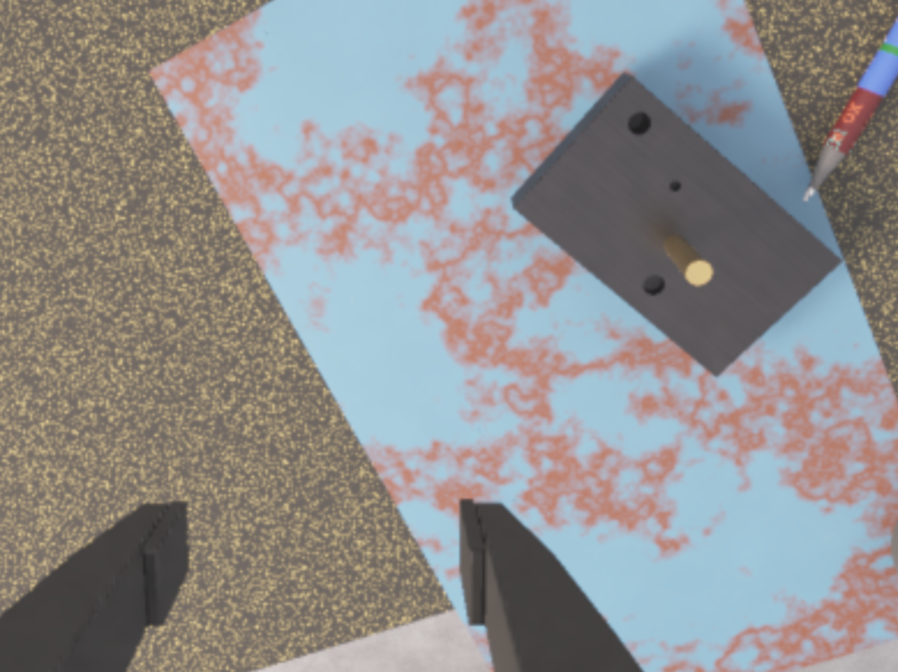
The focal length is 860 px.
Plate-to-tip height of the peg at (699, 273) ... 4.2cm
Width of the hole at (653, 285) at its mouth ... 1.0cm
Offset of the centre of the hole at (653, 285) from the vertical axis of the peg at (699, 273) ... 2.1cm
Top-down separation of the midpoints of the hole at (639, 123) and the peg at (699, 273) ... 5.8cm
